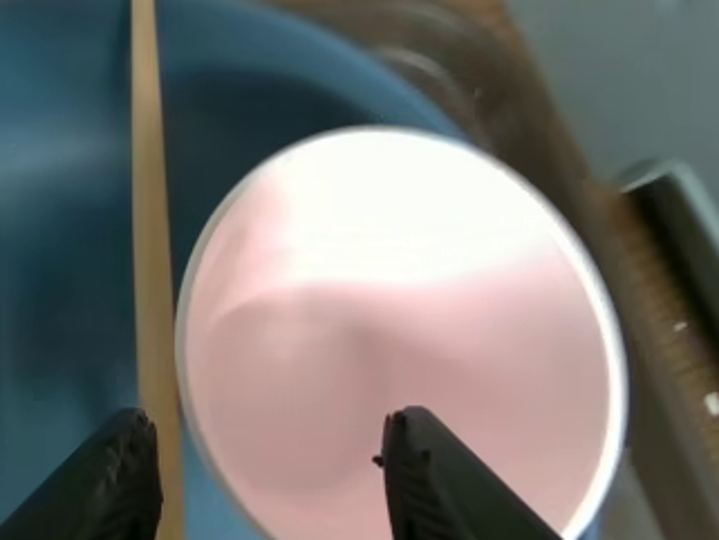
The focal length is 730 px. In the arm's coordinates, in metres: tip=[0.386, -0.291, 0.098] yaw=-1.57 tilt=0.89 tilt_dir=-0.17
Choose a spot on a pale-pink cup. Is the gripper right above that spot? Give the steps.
Pale-pink cup: pixel (390, 290)
Going straight down, the gripper lands at: (180, 475)
Offset right in the image ≈ 0.032 m
Offset up in the image ≈ 0.031 m
Image right, in the arm's axes = (cos(yaw), sin(yaw)) = (cos(-1.57), sin(-1.57)) = (0.001, -1.000)
Image up, in the arm's axes = (-sin(yaw), cos(yaw)) = (1.000, 0.001)
Move = offset right · image right + offset up · image up = 0.032 · (0.001, -1.000) + 0.031 · (1.000, 0.001) = (0.031, -0.032) m
New position = tip + move = (0.386, -0.291) + (0.031, -0.032) = (0.417, -0.323) m
Distance to move = √(0.031² + (-0.032)²) = 0.045 m
Lined up (within 0.02 m)? 0.045 ≥ 0.02, so no
